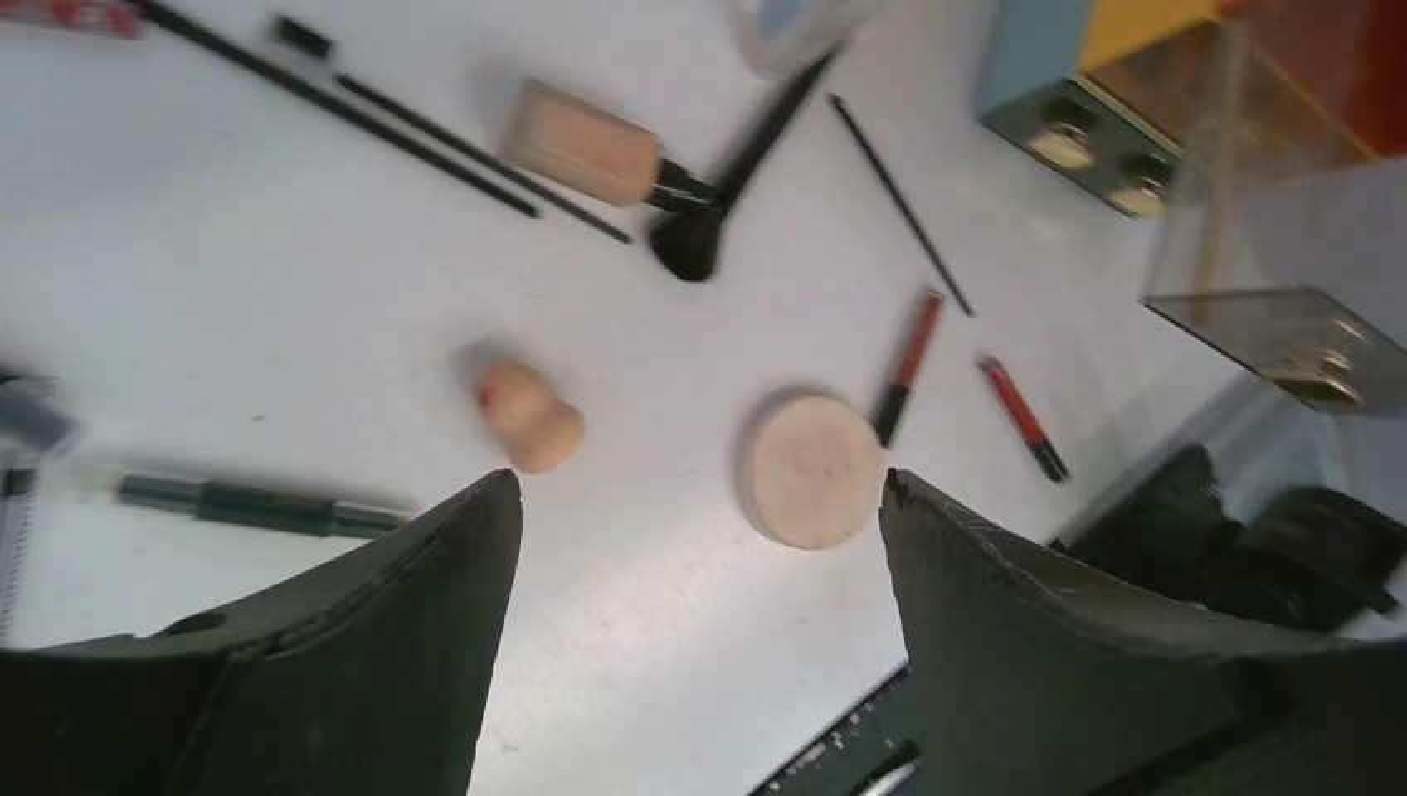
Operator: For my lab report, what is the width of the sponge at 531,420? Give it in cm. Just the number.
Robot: 3.4
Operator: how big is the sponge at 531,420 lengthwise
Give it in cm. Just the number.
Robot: 5.3
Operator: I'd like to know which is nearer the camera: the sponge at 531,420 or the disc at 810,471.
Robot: sponge
